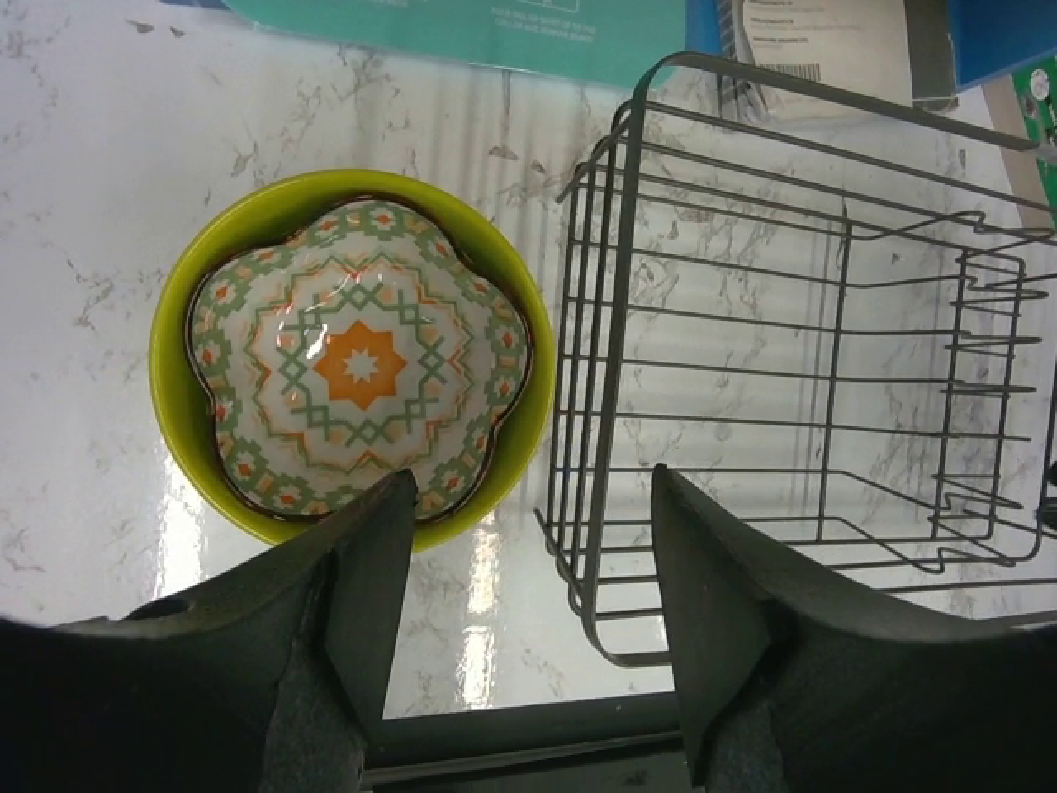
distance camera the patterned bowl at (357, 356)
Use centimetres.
Somewhere near 22 centimetres.
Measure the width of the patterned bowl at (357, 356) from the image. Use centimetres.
About 10 centimetres.
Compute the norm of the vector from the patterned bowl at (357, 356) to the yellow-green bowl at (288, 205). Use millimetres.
I get 53 millimetres.
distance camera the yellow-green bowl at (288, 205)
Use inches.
7 inches, roughly.
